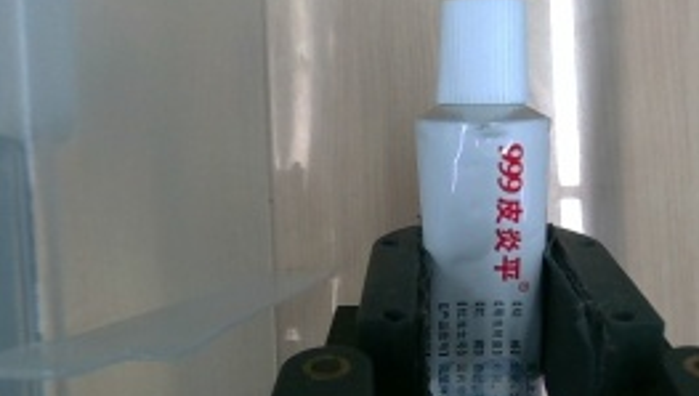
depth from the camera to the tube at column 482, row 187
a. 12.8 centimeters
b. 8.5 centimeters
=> b. 8.5 centimeters
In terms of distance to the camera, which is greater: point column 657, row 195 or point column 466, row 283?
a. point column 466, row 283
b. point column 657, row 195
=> b. point column 657, row 195
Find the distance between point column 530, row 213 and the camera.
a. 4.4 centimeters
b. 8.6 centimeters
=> b. 8.6 centimeters
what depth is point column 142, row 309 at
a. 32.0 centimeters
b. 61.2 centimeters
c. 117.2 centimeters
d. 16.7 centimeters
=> d. 16.7 centimeters
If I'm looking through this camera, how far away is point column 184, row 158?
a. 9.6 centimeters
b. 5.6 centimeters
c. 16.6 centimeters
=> c. 16.6 centimeters
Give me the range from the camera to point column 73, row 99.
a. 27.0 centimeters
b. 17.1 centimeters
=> b. 17.1 centimeters
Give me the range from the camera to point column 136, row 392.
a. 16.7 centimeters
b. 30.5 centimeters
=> a. 16.7 centimeters
